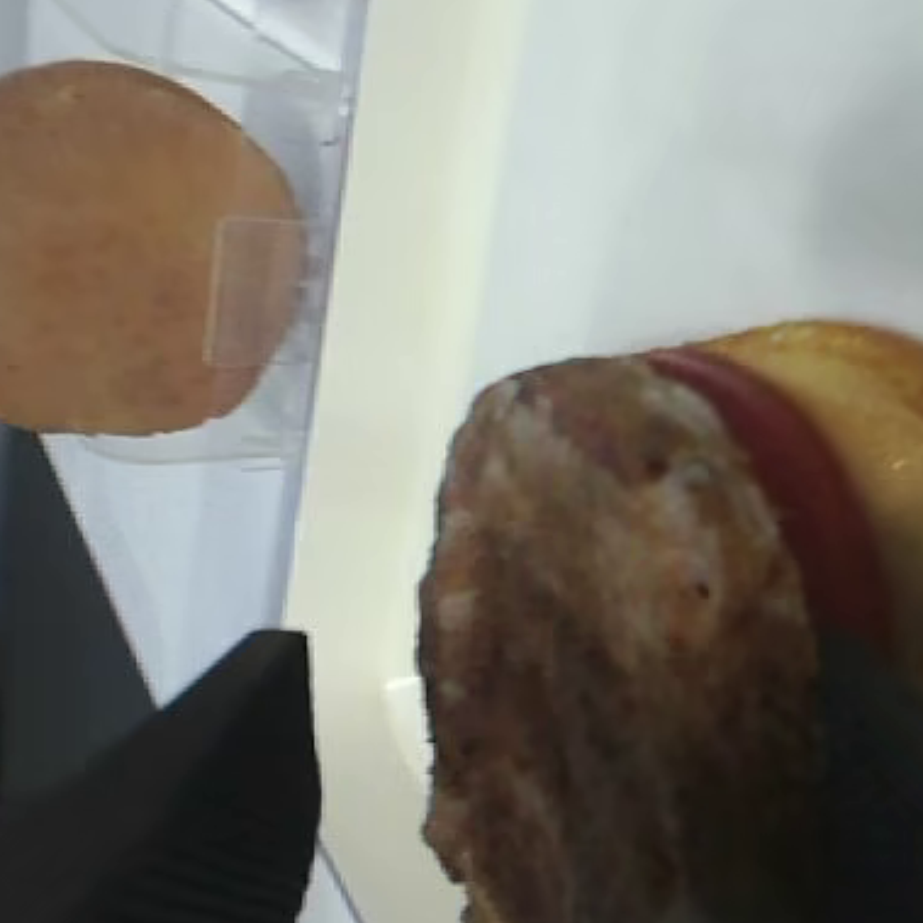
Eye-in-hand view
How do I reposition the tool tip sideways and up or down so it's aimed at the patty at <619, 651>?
0.007 meters right / 0.004 meters up.

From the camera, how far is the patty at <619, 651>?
About 0.122 meters.

